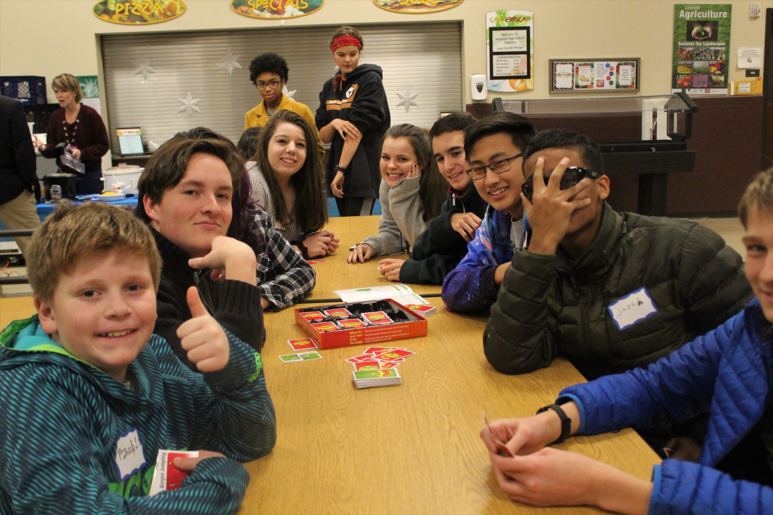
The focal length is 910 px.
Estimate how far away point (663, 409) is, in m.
1.884
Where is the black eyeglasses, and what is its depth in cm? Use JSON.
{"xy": [566, 179], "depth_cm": 213.6}
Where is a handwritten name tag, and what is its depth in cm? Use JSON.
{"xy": [129, 454], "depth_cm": 163.1}
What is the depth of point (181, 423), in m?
1.754
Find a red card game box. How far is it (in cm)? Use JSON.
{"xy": [362, 323], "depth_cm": 236.0}
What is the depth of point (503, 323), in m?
2.092
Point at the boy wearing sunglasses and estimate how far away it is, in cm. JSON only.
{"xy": [604, 273], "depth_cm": 214.7}
